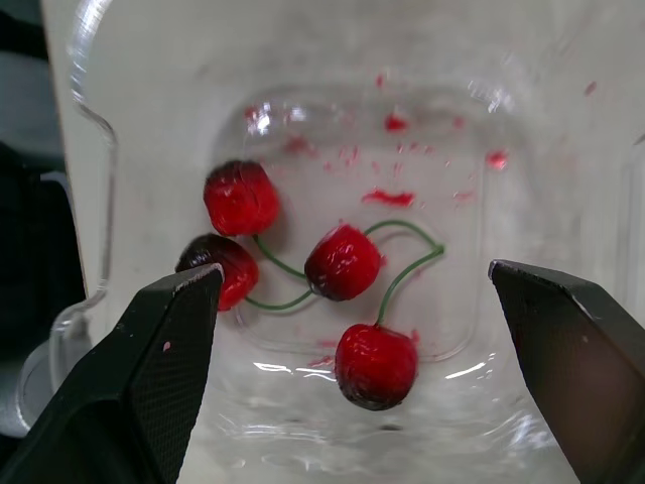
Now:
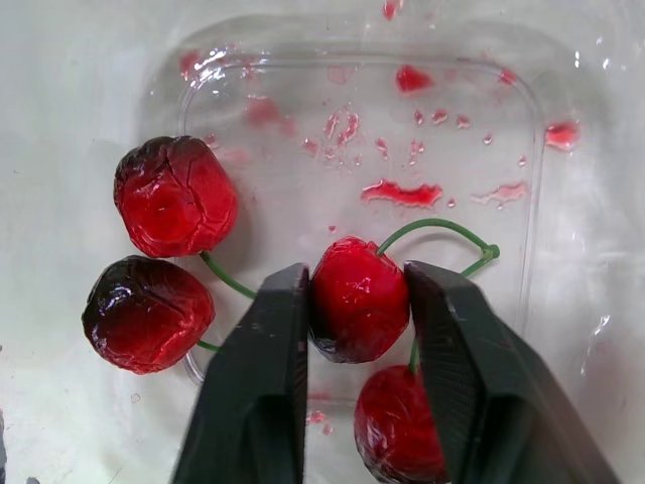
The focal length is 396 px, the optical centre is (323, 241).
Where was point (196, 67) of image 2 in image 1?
[254, 115]
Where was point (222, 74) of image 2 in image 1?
[270, 120]
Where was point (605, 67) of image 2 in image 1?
[523, 116]
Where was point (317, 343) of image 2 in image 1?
[324, 286]
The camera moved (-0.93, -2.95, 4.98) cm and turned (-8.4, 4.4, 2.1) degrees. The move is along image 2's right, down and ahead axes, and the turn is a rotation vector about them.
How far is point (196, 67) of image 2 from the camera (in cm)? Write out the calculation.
In image 1: (254, 115)
Lens distortion: small
Corrected for the turn = (254, 115) rotated by (8.4, -4.4, -2.1) degrees = (211, 48)
Parallax in y = 48 − 67 = -19 px
Pixels from centre = 48 − 241 = -193 px
Depth = (focal length × move down − pixels from centre × move ahead) / parallax = (396 × (-2.95) − (-193) × 4.98) / (-19) = (-1168.2 − (-961.14)) / (-19) = -207.06 / (-19) = 10.9 cm
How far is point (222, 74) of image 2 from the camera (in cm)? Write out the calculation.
In image 1: (270, 120)
Lens distortion: small
Corrected for the turn = (270, 120) rotated by (8.4, -4.4, -2.1) degrees = (229, 54)
Parallax in y = 54 − 74 = -20 px
Pixels from centre = 54 − 241 = -187 px
Depth = (focal length × move down − pixels from centre × move ahead) / parallax = (396 × (-2.95) − (-187) × 4.98) / (-20) = (-1168.2 − (-931.26)) / (-20) = -236.94 / (-20) = 11.8 cm
